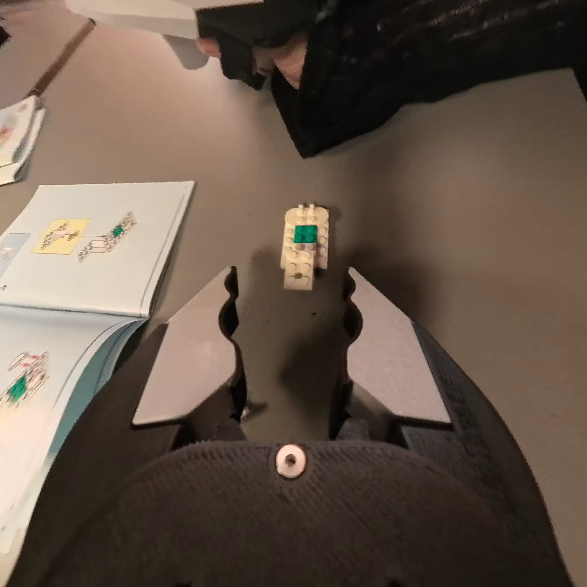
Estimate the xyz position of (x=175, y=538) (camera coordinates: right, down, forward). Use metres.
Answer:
(-0.019, 0.040, 0.041)

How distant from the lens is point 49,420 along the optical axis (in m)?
0.121

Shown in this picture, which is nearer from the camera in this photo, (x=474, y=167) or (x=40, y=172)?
(x=474, y=167)

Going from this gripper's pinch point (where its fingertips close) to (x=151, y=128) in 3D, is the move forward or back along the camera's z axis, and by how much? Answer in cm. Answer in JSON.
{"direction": "forward", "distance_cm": 10.9}

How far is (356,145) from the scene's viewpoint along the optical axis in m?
0.208

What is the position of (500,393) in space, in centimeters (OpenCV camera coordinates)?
(10.7, 5.2, 12.7)

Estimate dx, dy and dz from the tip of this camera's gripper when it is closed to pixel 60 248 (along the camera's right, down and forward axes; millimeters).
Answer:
(-198, -23, 57)

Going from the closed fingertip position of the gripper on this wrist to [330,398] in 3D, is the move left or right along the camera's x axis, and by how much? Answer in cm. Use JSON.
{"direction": "right", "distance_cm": 2.0}

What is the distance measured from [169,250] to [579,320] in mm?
264

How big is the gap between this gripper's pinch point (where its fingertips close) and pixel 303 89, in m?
0.145

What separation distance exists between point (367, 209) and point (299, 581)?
18.8cm

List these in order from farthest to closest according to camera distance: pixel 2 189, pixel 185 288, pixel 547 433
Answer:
pixel 2 189, pixel 185 288, pixel 547 433

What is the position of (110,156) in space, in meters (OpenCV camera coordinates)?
(-0.187, -0.140, 0.253)

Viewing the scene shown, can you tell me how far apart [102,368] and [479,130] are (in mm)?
319

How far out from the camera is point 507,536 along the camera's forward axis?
0.043 meters

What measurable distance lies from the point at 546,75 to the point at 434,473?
12.51 inches

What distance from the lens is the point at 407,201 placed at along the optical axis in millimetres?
181

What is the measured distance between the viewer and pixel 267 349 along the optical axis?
0.506 feet

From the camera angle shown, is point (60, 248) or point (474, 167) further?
point (60, 248)

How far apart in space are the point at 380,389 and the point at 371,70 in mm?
228

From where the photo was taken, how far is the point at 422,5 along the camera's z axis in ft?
0.546

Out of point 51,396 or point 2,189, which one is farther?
point 2,189

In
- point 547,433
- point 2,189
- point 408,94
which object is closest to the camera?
point 547,433

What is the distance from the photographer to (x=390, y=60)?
0.182 meters

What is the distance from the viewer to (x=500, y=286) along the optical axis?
0.485 feet

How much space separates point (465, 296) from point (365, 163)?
5.00 inches

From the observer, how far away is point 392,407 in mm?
64
